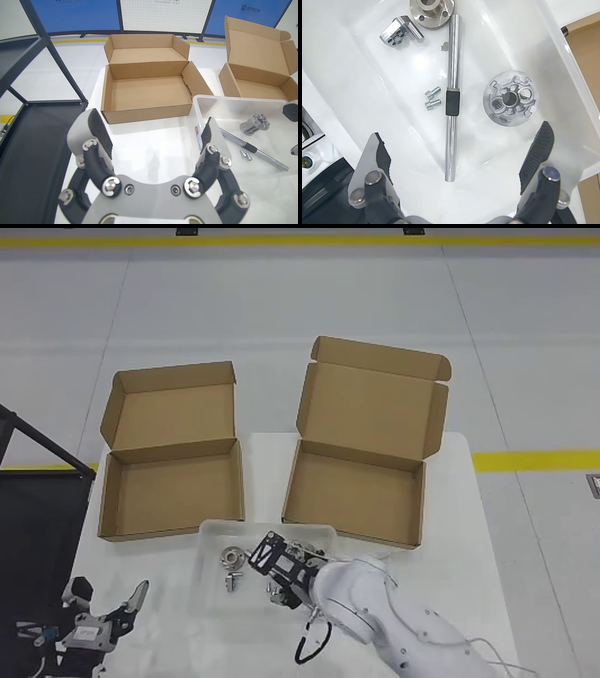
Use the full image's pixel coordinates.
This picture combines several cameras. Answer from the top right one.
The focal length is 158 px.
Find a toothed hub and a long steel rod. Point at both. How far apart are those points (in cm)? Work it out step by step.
Toothed hub: at (511, 102), depth ≈ 16.1 cm
Long steel rod: at (452, 74), depth ≈ 21.1 cm
Gap across the image ≈ 7.7 cm
Depth gap = 21.1 − 16.1 = 5.0 cm
Distance = √(gap across the image² + depth gap²) = √(7.7² + 5.0²) = 9.2 cm
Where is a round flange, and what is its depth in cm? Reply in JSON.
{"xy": [432, 3], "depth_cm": 19.5}
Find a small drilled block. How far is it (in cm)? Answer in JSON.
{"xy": [399, 33], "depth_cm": 20.0}
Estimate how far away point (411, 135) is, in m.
0.242
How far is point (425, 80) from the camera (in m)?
0.224
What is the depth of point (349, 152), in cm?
25.2
